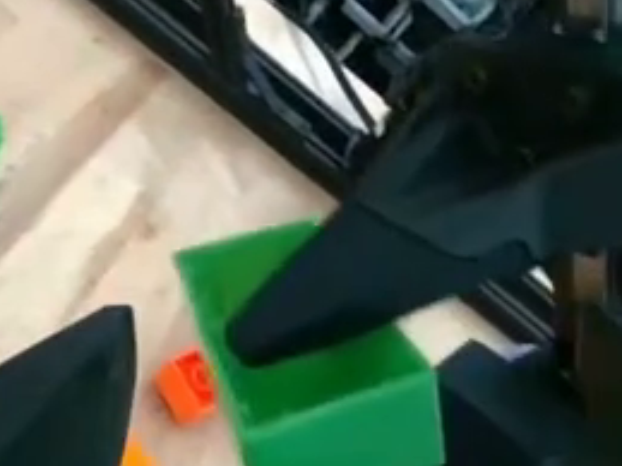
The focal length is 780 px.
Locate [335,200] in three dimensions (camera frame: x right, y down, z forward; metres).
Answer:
(0.018, -0.026, 0.604)

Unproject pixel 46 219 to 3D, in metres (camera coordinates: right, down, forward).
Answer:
(-0.145, -0.007, 0.419)

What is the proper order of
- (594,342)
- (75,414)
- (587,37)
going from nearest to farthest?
(75,414), (594,342), (587,37)

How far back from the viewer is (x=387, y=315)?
0.442ft

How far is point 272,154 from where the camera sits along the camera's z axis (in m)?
0.59

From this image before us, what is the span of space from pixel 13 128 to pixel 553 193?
1.235ft

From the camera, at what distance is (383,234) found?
139mm

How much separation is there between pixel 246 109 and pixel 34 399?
51.6 centimetres

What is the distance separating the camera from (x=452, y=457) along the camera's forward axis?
161 millimetres

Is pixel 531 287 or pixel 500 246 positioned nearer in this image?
pixel 500 246

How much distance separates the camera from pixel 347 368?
0.455ft

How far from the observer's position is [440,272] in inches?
5.32

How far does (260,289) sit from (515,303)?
53.3cm

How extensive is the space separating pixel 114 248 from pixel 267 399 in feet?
1.04

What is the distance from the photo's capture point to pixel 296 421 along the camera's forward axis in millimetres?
119

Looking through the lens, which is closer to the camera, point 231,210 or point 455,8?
point 231,210

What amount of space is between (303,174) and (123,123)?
0.15 meters

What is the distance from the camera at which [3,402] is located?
2.88 inches

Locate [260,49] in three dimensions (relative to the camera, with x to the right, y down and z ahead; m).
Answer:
(-0.041, -0.150, 0.625)

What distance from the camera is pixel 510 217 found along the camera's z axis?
13.6 centimetres

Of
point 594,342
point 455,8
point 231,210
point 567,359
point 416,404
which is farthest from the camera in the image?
point 455,8

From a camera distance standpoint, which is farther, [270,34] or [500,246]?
[270,34]
